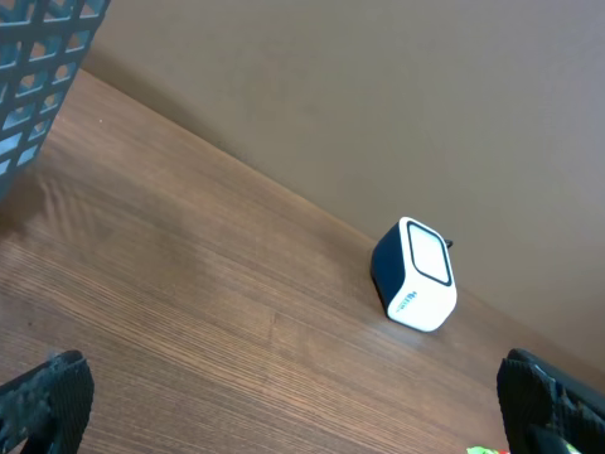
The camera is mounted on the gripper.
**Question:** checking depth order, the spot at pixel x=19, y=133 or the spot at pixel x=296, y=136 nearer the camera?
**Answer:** the spot at pixel x=19, y=133

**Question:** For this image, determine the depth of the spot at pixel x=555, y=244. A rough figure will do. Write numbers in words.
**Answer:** sixty-seven centimetres

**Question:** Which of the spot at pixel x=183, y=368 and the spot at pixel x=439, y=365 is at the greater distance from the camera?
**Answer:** the spot at pixel x=439, y=365

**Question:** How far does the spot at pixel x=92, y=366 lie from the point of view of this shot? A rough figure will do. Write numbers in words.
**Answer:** twenty-five centimetres

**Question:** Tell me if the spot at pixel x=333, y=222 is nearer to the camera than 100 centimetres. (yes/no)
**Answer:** yes

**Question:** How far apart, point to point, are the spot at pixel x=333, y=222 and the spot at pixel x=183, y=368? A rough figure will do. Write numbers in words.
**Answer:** thirty-eight centimetres

